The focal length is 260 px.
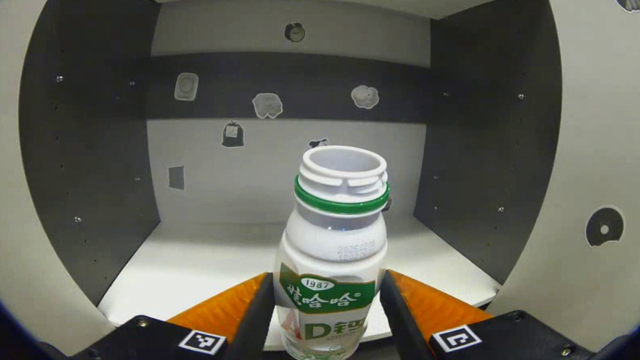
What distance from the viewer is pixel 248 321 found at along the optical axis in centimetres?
8.4

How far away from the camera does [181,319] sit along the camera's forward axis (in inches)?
3.11

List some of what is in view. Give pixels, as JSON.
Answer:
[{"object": "white bottle", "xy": [330, 246]}]

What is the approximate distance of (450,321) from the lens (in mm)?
74

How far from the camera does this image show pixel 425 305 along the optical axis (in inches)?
3.47

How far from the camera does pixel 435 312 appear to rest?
0.267 ft

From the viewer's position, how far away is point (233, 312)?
89 mm

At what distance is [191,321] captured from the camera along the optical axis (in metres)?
0.078

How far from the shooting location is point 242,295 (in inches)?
4.10
